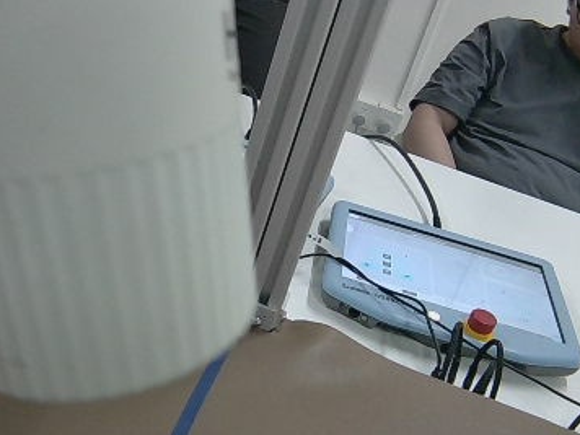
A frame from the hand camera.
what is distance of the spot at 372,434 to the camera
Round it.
The spot at 372,434 sits about 21 in away.
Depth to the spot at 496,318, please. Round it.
Depth: 34 in.
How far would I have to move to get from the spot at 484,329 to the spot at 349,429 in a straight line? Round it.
They're about 12 in apart.
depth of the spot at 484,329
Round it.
Roughly 32 in.
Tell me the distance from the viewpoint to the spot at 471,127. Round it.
The camera is 61 in from the spot at 471,127.
